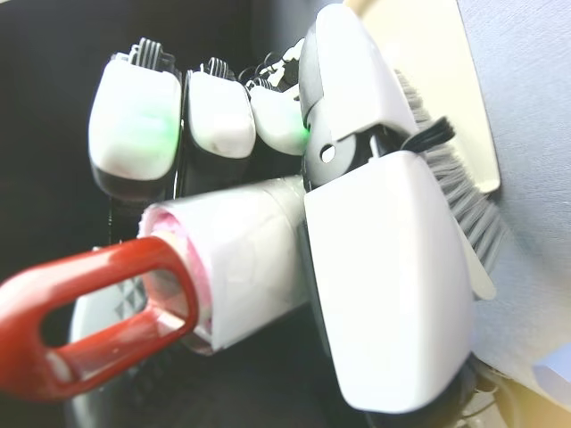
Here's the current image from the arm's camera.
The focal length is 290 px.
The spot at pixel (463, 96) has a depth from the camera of 19cm.
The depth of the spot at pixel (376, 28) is 24cm.
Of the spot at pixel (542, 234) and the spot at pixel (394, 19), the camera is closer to the spot at pixel (542, 234).
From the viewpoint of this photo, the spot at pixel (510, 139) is 18cm away.
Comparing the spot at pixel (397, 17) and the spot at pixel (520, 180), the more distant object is the spot at pixel (397, 17).
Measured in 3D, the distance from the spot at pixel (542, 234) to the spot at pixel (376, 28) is 21cm.
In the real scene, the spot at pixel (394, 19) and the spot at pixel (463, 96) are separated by 9cm, point to point.
